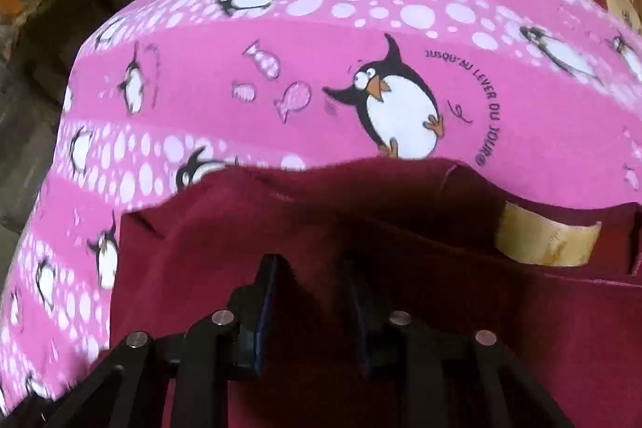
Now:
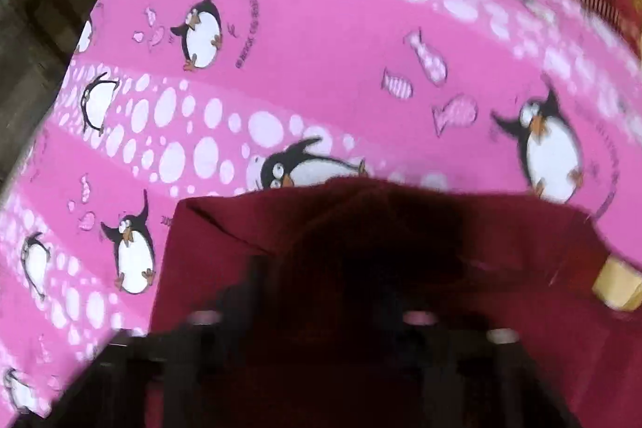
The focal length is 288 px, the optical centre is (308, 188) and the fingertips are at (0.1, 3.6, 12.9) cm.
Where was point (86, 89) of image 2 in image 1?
[71, 142]
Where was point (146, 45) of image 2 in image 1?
[105, 100]
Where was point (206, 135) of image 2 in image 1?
[144, 162]
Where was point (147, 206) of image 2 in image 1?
[114, 222]
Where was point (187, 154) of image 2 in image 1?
[135, 179]
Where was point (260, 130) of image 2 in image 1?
[170, 150]
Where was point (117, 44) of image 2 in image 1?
[88, 103]
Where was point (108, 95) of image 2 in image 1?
[86, 144]
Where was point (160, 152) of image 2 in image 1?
[120, 180]
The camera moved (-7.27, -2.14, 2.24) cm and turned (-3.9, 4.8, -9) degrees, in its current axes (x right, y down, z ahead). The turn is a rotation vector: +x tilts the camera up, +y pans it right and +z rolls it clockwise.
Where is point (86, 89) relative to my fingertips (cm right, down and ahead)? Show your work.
Same point in image 1: (71, 142)
Lens distortion: too large to triangulate
Estimated depth ≈ 18.7 cm
Right of the camera ≈ -19.6 cm
Down from the camera ≈ -8.7 cm
From the fingertips = (right, down, depth) - fingertips = (-19.6, -8.7, 18.7) - (0.1, 3.6, 12.9) = (-19.7, -12.3, 5.8) cm
If I closed now, would that point be between the fingertips? no
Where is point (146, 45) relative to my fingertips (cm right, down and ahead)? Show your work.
Same point in image 1: (105, 100)
Lens distortion: too large to triangulate
Estimated depth ≈ 16.5 cm
Right of the camera ≈ -11.7 cm
Down from the camera ≈ -10.3 cm
From the fingertips = (right, down, depth) - fingertips = (-11.7, -10.3, 16.5) - (0.1, 3.6, 12.9) = (-11.8, -13.9, 3.6) cm
If I closed now, would that point be between the fingertips? no
